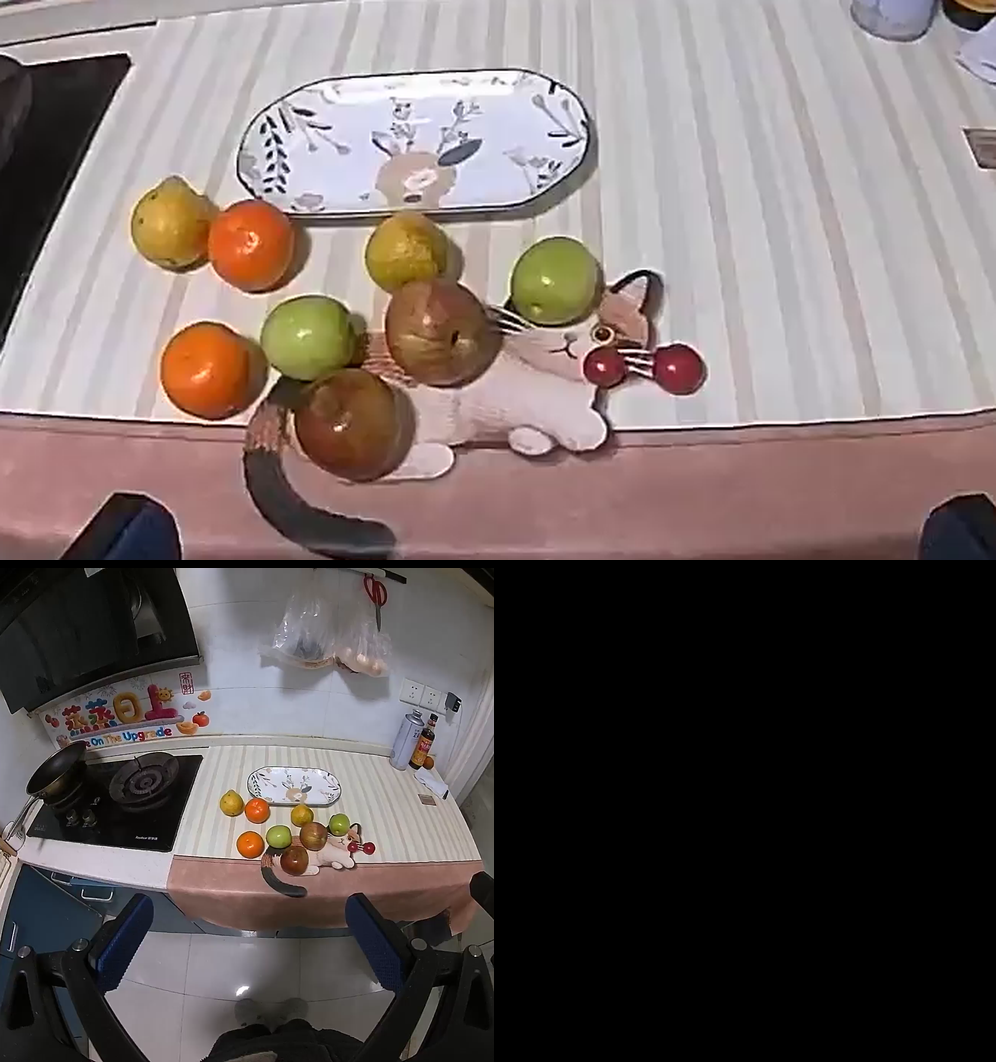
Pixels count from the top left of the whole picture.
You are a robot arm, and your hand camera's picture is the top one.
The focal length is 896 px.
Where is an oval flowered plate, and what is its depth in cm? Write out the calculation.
Position in the image: (417, 143)
Edges: (235, 154), (593, 139)
Size in the image = sqrt((593 - 235)**2 + (154 - 139)**2) = 358 px
Physical size ~ 28.6 cm
Depth = focal length * physical size / size in the image = 896 * 28.6 / 358 = 71.6 cm
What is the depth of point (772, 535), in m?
0.493
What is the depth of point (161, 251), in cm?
60.6
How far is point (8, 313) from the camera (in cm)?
61.2
